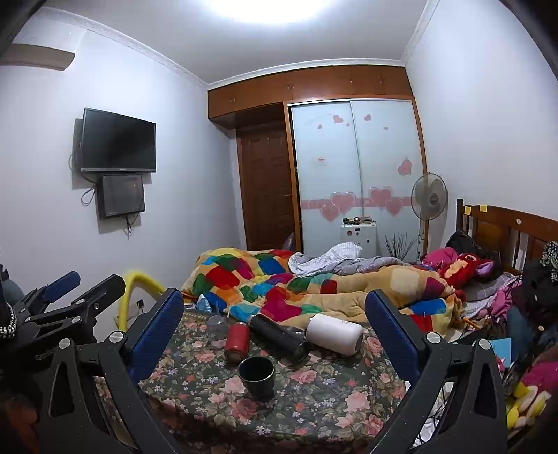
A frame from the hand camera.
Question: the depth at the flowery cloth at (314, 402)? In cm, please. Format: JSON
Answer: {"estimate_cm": 33.4}

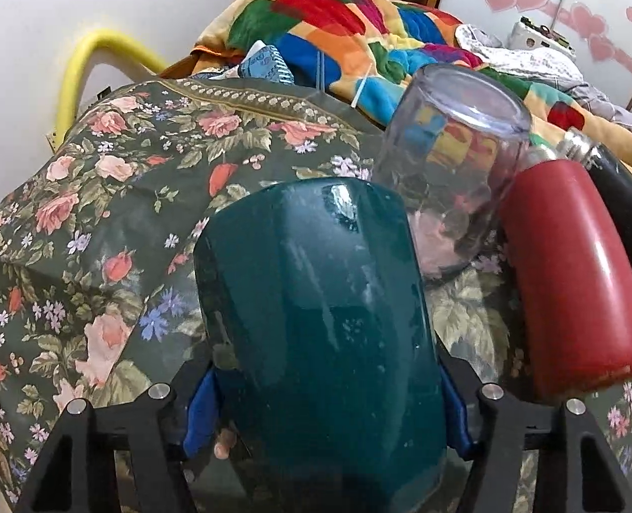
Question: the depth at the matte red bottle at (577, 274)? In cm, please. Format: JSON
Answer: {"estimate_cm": 8.7}

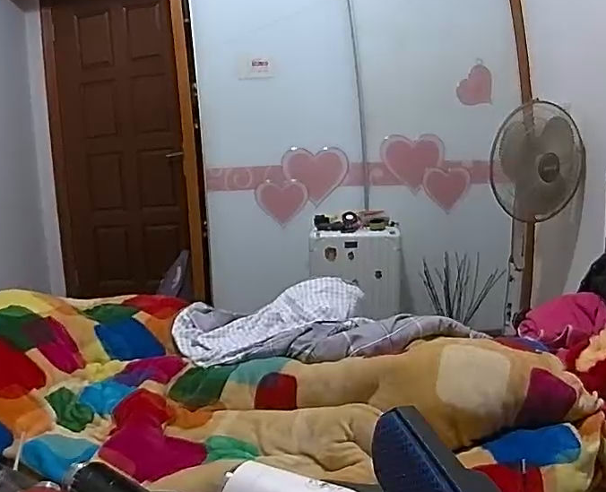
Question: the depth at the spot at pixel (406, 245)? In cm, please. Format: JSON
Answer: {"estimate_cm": 242.9}

